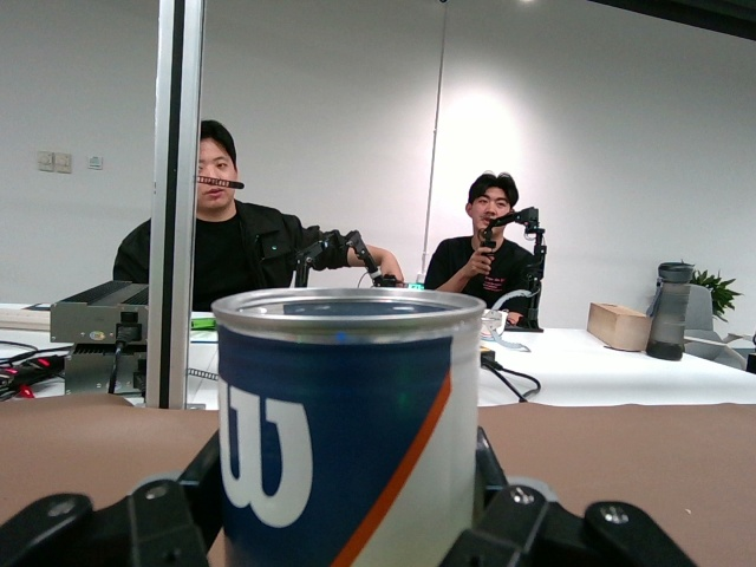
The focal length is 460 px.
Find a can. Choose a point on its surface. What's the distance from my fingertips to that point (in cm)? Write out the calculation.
Where the fingertips would meet: pixel (352, 461), depth ~ 16.4 cm
Can: pixel (347, 386), depth ~ 9.6 cm
Ahead = object depth - fingertip depth = 9.6 - 16.4 = -6.8 cm
Right of the fingertips ~ 0.3 cm
Down from the fingertips ~ -4.2 cm
Straight-line distance = sqrt(ahead**2 + right**2 + down**2) = sqrt((-6.8)**2 + 0.3**2 + (-4.2)**2) = 8.0 cm
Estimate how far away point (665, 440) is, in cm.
59.1
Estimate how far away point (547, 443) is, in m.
0.548
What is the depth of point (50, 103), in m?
2.953
